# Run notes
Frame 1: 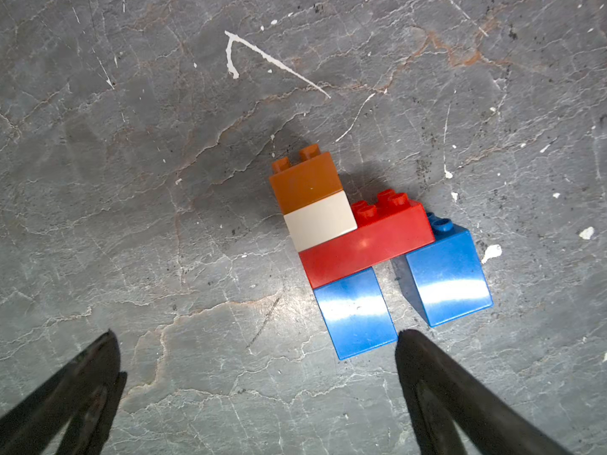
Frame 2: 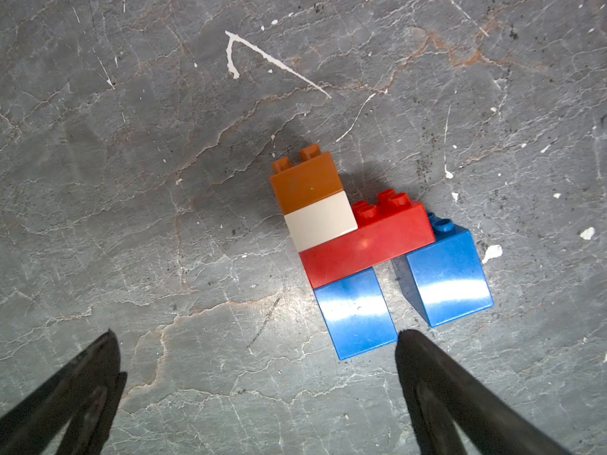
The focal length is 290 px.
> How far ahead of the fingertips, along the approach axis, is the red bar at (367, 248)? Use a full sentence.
The approach-axis offset between the TCP and the red bar at (367, 248) is 4.9 centimetres.
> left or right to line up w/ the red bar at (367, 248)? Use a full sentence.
In this image, the red bar at (367, 248) sits on the gripper's right.
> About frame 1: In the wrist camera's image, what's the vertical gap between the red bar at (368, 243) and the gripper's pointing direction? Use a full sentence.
On the wrist cam picture, the red bar at (368, 243) is away from where the fingers aim, vertically, by 0.6 centimetres up.
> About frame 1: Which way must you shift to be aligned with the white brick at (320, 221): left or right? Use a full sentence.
Measured against the claw, the white brick at (320, 221) lies right.
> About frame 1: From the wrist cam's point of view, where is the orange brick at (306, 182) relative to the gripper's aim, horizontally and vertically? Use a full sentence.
The planar move that aligns the end effector with the orange brick at (306, 182) is 2.1 centimetres to the right and 3.1 centimetres up.
